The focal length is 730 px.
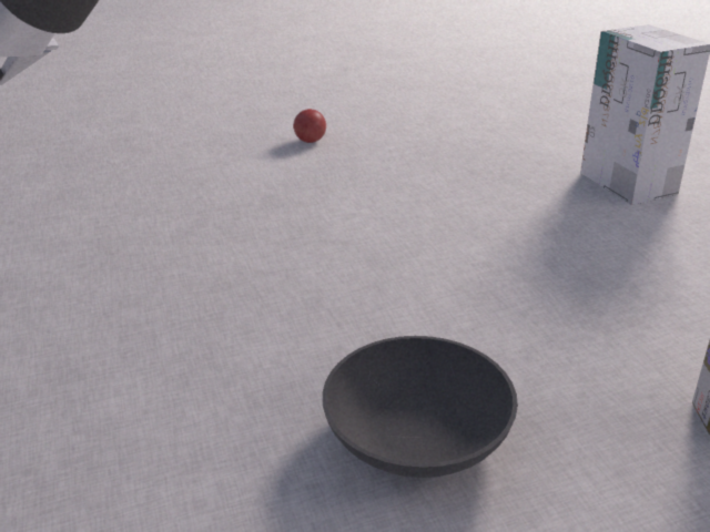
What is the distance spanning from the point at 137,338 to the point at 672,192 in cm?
56.3

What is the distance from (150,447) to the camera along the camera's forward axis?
0.488 meters

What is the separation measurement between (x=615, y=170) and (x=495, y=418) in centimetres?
40.5

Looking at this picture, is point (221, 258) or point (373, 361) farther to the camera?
point (221, 258)

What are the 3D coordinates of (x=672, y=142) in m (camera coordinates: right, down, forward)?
(0.322, -0.125, 0.744)

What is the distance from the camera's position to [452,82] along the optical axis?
1137 mm

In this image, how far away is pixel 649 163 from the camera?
0.747 metres

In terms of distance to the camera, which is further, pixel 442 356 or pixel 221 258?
pixel 221 258

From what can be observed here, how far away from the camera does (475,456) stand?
16.81 inches

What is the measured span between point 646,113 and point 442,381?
377 millimetres

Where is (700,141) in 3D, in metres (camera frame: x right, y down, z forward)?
(0.428, -0.155, 0.909)

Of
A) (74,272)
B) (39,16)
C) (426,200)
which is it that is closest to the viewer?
(39,16)

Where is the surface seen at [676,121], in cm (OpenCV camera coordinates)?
(32.0, -14.4, 73.2)

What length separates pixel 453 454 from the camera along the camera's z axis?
0.469 m

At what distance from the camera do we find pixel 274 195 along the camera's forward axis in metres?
0.811

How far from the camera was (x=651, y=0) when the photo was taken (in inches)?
62.43

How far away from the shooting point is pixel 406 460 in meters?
0.466

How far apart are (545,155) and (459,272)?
0.960 ft

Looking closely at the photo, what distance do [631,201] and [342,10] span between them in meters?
1.005

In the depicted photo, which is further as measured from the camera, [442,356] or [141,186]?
[141,186]

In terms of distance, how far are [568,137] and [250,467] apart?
2.103ft

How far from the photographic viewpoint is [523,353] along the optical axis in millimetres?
562

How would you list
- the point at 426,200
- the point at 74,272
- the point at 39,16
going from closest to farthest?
1. the point at 39,16
2. the point at 74,272
3. the point at 426,200
